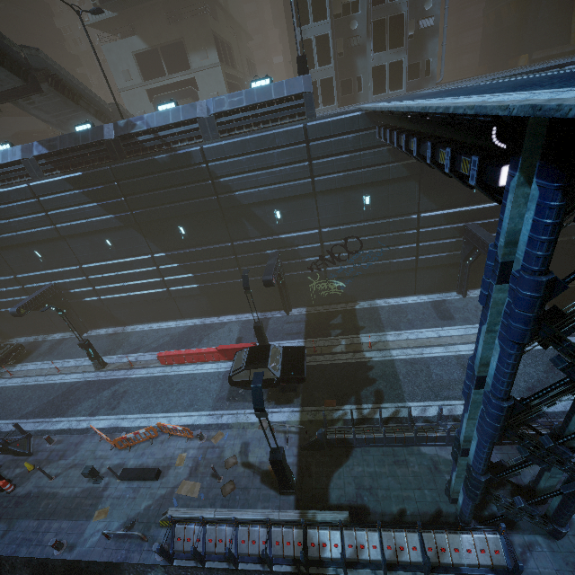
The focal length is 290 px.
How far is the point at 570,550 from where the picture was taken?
8.57 m

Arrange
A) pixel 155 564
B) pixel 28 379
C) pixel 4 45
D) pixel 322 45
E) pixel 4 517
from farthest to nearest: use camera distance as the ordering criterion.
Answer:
pixel 322 45
pixel 28 379
pixel 4 45
pixel 4 517
pixel 155 564

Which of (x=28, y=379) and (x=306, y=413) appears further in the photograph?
(x=28, y=379)

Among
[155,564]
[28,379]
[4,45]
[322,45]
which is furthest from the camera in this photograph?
[322,45]

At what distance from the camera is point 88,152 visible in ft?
58.2

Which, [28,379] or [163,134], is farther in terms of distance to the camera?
[28,379]

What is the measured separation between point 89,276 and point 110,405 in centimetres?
1042

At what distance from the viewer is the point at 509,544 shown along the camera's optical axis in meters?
8.09

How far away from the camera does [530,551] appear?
8719mm

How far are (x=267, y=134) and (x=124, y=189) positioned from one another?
9.67 metres

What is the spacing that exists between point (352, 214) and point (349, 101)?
16596mm

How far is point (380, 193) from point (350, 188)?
1.79 meters

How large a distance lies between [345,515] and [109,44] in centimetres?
4395

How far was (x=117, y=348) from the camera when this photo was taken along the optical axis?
72.0 ft

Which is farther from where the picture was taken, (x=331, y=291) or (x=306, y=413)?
(x=331, y=291)

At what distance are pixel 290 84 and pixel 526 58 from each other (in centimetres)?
3367

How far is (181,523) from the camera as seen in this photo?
34.3 ft

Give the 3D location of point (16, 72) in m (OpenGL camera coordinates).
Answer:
(-16.56, 13.16, -17.58)

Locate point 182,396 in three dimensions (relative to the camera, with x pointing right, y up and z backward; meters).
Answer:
(-6.03, -6.29, -16.56)

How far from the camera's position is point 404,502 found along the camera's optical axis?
10.3 meters

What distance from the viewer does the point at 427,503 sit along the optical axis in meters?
10.2

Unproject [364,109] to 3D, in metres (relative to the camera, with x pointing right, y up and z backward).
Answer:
(3.80, 8.83, -14.23)

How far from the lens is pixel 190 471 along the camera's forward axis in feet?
42.0
